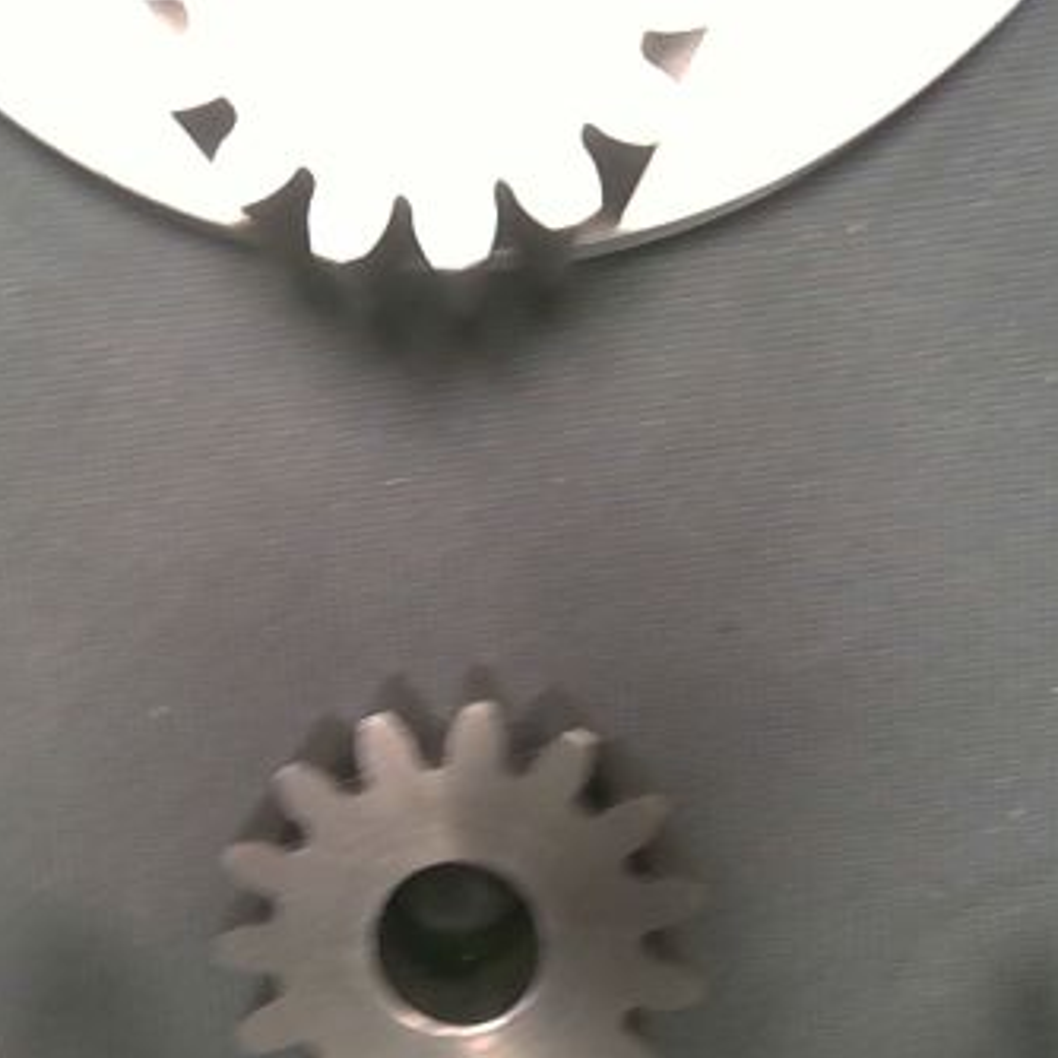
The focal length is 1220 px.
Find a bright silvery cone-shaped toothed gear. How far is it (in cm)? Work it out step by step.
Location: (448, 74)
Endpoints: (172, 107), (666, 107)
Size in pixels = 666 - 172 = 494 px
Physical size: about 3.4 cm
Distance from the camera = focal length * physical size / size in pixels = 1220 * 3.4 / 494 = 8.4 cm
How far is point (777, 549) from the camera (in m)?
0.122
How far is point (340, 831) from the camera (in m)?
0.103
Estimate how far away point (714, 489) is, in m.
0.121
